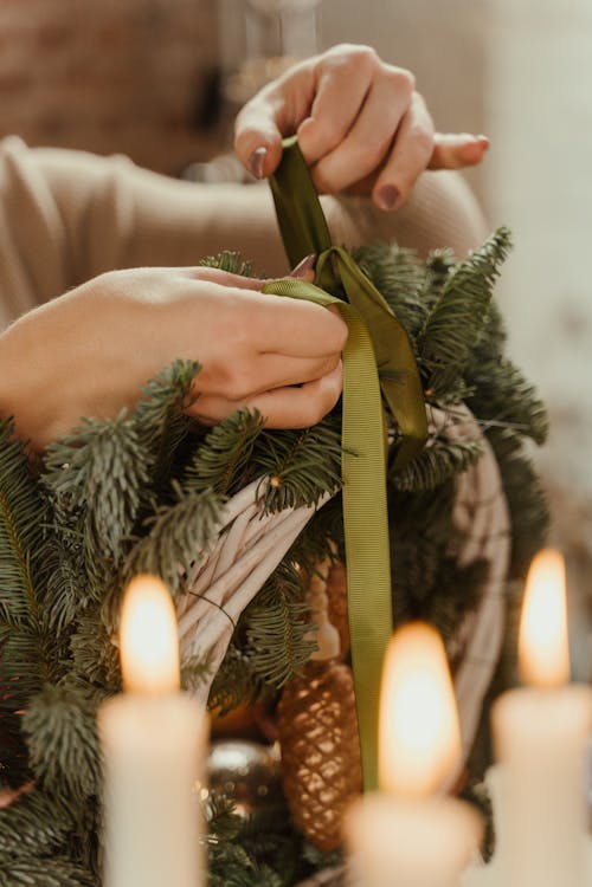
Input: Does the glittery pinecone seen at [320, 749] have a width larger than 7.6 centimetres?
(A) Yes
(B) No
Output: B
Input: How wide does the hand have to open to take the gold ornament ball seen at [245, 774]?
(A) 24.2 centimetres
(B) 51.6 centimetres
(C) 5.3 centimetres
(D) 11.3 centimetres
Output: C
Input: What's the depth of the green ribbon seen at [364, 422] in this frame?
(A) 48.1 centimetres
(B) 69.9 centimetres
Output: B
